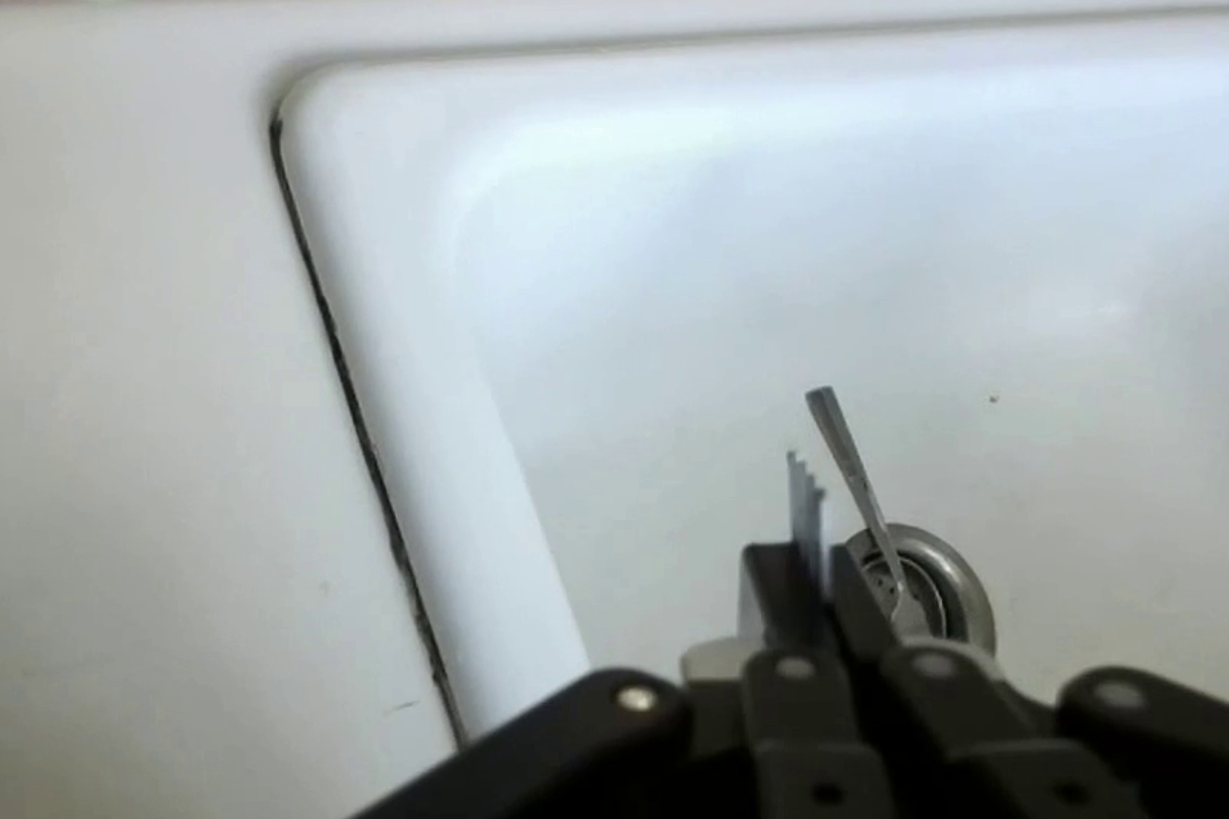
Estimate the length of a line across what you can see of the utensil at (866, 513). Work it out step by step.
True size ≈ 13.3 cm
Edges: (817, 388), (903, 604)
Size in the image = sqrt((903 - 817)^2 + (604 - 388)^2) = 232 px
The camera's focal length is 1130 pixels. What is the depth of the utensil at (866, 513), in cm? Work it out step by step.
Distance = focal length * true size / size in the image = 1130 * 13.3 / 232 = 64.8 cm
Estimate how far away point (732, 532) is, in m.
0.60
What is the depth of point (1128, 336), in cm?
73.2
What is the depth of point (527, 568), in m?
0.34
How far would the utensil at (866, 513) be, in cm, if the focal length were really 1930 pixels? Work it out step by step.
Distance = focal length * true size / size in the image = 1930 * 13.3 / 232 = 110.6 cm
